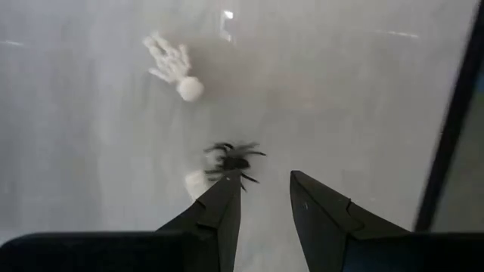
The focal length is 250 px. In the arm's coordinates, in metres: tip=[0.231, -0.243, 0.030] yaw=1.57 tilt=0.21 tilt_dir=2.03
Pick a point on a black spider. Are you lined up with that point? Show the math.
Black spider: at (234, 162)
Going straight down, the gripper lands at: (250, 156)
Offset right in the image ~ -0.009 m
Offset up in the image ~ -0.003 m
Image right, in the arm's axes = (cos(yaw), sin(yaw)) = (cos(1.57), sin(1.57)) = (0.001, 1.000)
Image up, in the arm's axes = (-sin(yaw), cos(yaw)) = (-1.000, 0.001)
Move = offset right * image right + offset up * image up = -0.009 * (0.001, 1.000) + (-0.003) * (-1.000, 0.001) = (0.003, -0.009) m
Goal = tip + move = (0.231, -0.243) + (0.003, -0.009) = (0.234, -0.252) m
Length of the move = sqrt(0.003**2 + (-0.009)**2) = 0.009 m
Lined up (within 0.02 m)? 0.009 < 0.02, so yes
